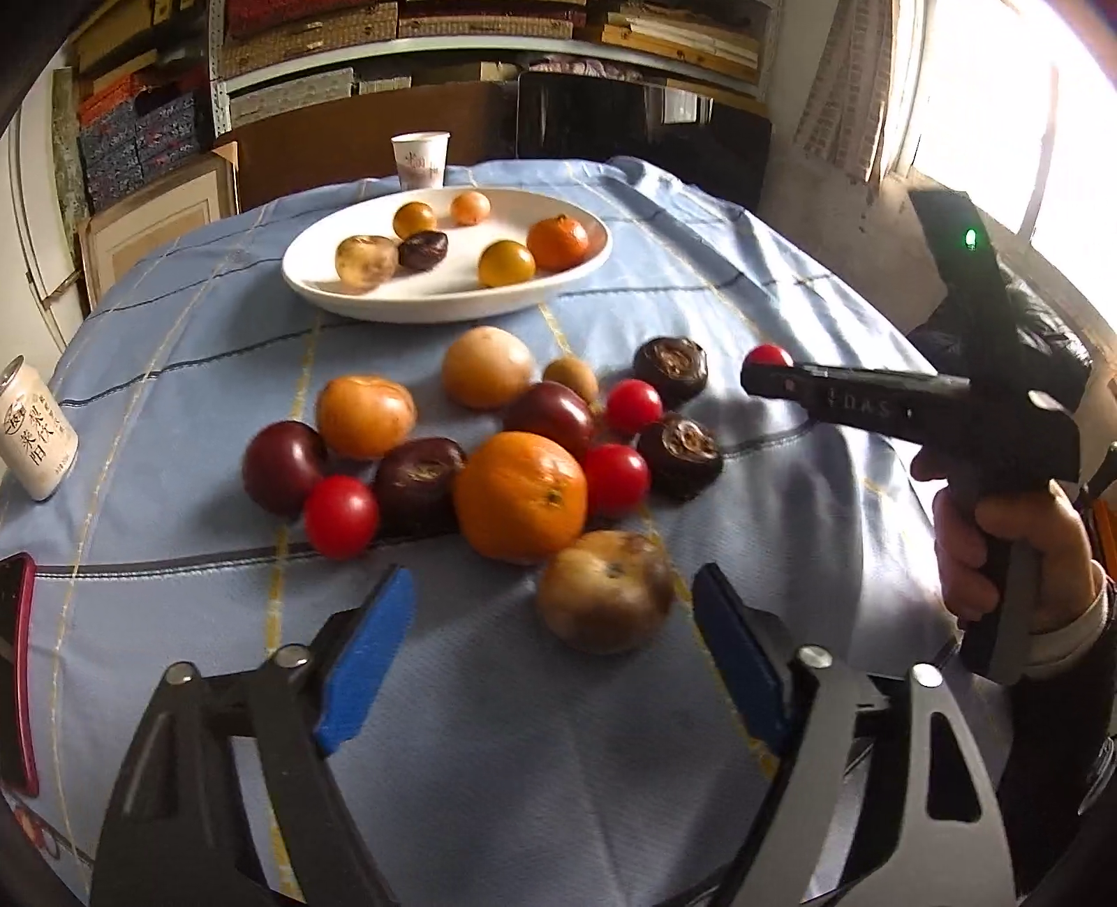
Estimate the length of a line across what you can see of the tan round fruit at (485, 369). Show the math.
Actual span ≈ 4.4 cm
Opposite edges: (455, 400), (517, 338)
Apparent span = √((517 - 455)² + (400 - 338)²) = 88 px
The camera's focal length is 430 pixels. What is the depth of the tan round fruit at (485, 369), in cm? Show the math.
Depth = focal length × actual span / apparent span = 430 × 4.4 / 88 = 21.5 cm
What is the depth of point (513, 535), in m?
0.136
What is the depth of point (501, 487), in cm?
13.4
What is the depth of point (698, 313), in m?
0.302
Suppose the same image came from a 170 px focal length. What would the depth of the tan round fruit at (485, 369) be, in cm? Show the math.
Depth = focal length × actual span / apparent span = 170 × 4.4 / 88 = 8.5 cm
